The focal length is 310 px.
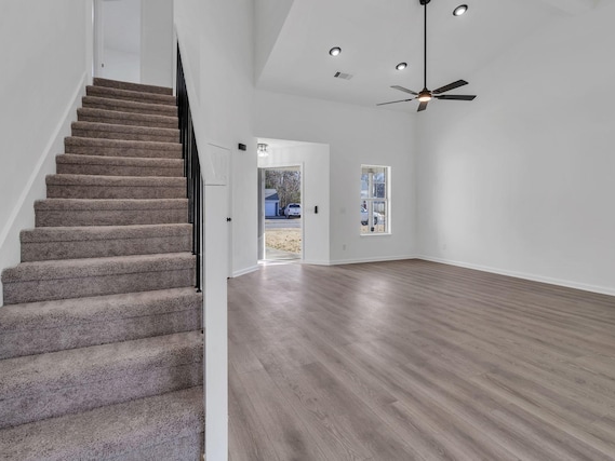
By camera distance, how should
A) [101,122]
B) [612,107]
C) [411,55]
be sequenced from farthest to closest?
[411,55] → [612,107] → [101,122]

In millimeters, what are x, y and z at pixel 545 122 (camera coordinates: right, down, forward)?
(3958, -1802, 5288)

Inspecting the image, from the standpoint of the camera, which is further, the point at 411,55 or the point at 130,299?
the point at 411,55

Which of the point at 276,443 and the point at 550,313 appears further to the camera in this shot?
the point at 550,313

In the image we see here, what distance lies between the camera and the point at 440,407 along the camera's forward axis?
6.21 ft

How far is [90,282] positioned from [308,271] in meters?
4.58

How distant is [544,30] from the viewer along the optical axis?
5.27m

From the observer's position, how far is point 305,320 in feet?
11.2

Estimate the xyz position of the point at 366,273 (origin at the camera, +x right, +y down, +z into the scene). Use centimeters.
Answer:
(114, 84, 604)

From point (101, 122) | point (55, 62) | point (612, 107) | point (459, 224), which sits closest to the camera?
point (55, 62)

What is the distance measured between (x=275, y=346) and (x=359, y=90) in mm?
5738

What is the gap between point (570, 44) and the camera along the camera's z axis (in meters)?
4.97

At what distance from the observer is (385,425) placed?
1.72 m

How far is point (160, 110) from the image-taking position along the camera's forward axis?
3.84 metres

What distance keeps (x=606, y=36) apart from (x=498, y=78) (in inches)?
60.8

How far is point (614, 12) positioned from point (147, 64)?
24.8ft

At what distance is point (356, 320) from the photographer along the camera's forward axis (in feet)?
11.3

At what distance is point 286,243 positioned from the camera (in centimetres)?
974

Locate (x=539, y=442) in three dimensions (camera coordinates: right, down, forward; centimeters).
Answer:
(118, 108, 162)

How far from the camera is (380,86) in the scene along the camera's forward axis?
6551 millimetres

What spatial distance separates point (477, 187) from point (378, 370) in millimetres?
5384

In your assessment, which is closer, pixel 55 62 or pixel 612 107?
pixel 55 62

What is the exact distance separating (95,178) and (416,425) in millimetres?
2905
